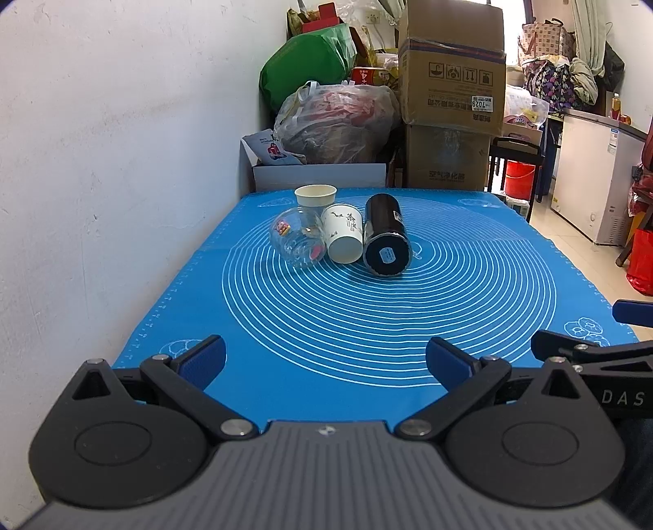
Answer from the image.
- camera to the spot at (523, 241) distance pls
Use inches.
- ~19.1 inches
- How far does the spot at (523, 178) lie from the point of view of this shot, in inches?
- ~78.3 inches
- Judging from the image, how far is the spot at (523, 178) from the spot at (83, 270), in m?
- ~2.611 metres
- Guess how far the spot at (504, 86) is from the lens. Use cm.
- ~55.8 centimetres
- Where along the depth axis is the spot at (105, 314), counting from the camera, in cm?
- ~29.1 centimetres
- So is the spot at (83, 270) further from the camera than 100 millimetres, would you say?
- yes
